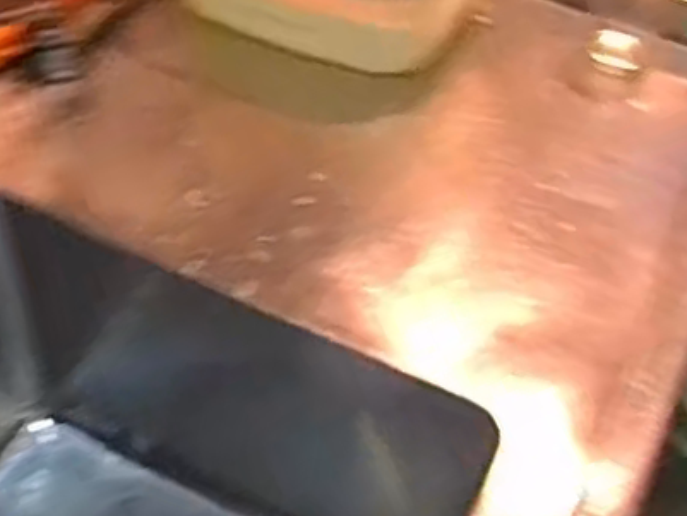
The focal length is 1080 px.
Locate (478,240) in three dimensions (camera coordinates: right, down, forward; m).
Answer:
(0.131, -0.017, 1.044)

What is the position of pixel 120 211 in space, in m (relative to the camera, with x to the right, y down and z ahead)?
(-0.233, -0.049, 1.129)

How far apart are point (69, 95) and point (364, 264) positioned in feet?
1.10

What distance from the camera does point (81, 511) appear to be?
1131mm

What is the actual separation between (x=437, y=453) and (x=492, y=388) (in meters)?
0.09

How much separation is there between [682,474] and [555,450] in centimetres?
23.4

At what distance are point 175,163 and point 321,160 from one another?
0.15 meters

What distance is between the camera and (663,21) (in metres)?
1.08

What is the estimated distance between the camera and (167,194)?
1.12 m

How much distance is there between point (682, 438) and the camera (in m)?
1.14

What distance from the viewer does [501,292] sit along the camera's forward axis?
1029 mm

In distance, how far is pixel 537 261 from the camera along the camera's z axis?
1003 mm

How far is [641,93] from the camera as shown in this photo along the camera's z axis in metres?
1.11

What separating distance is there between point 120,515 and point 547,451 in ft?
1.46

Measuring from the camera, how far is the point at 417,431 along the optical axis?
1088 mm

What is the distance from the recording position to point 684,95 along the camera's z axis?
1.08 m

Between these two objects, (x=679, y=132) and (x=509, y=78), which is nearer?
(x=679, y=132)

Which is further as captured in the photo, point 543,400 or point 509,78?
point 509,78

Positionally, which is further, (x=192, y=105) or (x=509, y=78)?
(x=509, y=78)

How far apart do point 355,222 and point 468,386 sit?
199 mm

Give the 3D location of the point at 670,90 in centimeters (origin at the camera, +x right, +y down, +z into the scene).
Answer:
(33.6, -17.2, 109.2)
